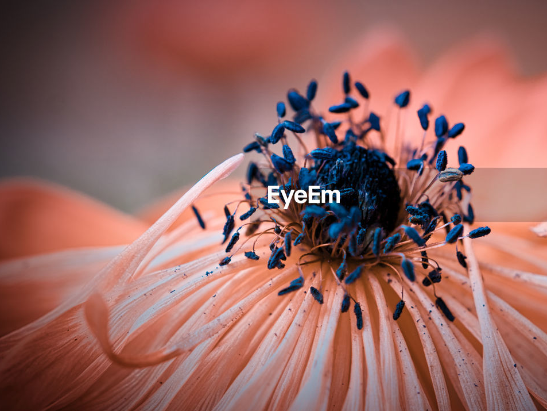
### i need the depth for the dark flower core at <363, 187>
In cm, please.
5.9 centimeters

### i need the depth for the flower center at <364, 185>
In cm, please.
5.9 centimeters

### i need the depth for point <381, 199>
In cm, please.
5.9 centimeters

